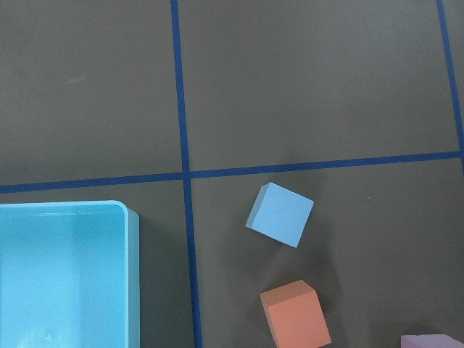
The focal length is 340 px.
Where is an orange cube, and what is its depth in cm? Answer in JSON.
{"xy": [292, 306], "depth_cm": 38.8}
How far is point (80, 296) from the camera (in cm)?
42.9
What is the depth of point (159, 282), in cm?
44.0
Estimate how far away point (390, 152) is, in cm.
47.8
